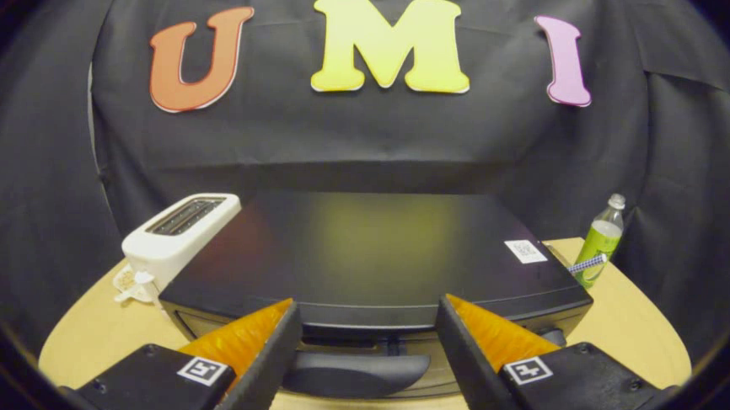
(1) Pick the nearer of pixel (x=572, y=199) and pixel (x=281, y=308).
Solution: pixel (x=281, y=308)
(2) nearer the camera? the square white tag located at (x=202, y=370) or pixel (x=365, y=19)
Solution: square white tag located at (x=202, y=370)
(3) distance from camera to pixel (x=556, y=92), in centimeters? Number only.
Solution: 49.2
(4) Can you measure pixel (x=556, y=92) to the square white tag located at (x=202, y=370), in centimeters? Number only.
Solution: 78.7
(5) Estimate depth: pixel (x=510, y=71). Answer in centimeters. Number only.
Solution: 49.7
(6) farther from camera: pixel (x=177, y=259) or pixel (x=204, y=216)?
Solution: pixel (x=204, y=216)
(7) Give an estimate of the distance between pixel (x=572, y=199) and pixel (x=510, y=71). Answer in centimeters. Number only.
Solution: 44.1
